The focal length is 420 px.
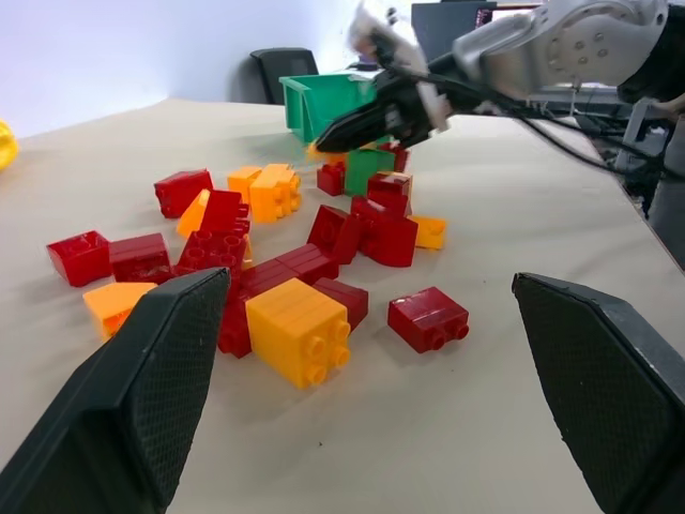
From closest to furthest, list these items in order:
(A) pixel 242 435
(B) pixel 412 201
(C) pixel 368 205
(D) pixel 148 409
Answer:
1. (D) pixel 148 409
2. (A) pixel 242 435
3. (C) pixel 368 205
4. (B) pixel 412 201

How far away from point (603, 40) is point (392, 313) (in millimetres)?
242

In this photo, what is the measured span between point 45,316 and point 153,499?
229 mm

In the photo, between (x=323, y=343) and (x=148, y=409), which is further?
(x=323, y=343)

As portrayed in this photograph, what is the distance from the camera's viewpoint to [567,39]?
0.288m

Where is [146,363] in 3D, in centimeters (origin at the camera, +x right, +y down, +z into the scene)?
(-2.8, 1.5, 6.1)

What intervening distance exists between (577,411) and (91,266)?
0.279 metres

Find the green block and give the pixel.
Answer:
(369, 168)

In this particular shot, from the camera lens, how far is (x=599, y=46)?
0.942 feet

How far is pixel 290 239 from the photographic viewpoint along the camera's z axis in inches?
13.09

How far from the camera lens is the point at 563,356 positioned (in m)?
0.080

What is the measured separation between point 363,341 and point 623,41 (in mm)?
271

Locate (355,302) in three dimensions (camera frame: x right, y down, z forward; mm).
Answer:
(8, 24, 226)

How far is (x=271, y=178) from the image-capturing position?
360 millimetres

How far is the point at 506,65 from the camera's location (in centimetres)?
30.6

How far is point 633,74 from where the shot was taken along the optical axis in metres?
0.297

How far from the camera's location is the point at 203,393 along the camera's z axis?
0.084 meters

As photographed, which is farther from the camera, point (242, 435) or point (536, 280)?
point (242, 435)
